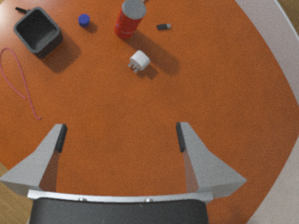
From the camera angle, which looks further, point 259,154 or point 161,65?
point 259,154

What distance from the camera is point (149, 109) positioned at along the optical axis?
1.643 ft

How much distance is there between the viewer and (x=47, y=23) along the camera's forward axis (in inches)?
15.89

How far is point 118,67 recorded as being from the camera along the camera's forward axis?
18.53 inches

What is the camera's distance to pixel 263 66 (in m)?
0.639

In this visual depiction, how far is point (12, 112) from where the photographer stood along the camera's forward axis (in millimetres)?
389

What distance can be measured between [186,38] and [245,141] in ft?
1.372

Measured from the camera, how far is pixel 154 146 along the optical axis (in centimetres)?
50.9

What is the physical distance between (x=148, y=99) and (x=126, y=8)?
24.3 cm

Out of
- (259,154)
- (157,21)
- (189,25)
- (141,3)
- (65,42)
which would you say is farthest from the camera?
(259,154)

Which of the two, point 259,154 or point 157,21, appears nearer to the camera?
point 157,21

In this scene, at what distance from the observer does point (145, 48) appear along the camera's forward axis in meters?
0.491

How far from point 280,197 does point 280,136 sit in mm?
275

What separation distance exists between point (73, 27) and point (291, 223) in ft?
3.341

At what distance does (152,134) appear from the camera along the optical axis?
506 millimetres

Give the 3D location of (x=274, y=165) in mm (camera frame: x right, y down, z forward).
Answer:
(573, 236, 691)

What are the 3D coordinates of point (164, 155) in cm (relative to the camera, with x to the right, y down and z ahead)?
(4.4, 12.4, 52.0)
